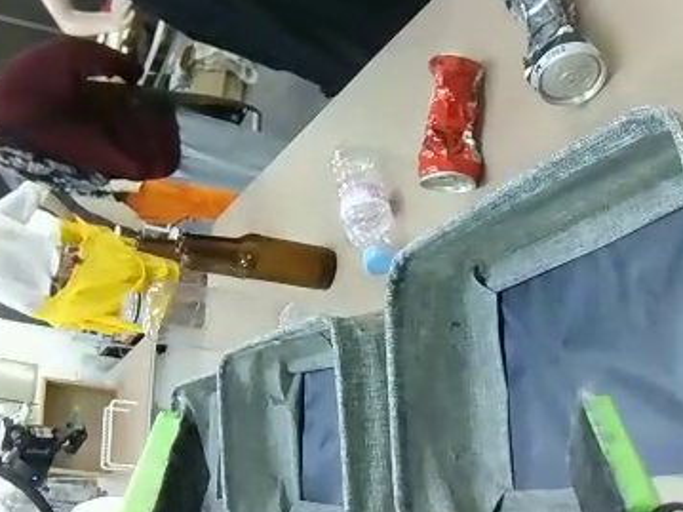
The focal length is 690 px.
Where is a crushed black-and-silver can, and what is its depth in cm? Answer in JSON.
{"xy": [564, 65], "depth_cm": 47.3}
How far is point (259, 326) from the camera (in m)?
1.034
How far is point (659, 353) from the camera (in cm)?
40.0
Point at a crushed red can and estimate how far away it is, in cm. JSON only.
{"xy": [449, 158], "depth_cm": 59.0}
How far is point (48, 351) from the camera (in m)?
4.880
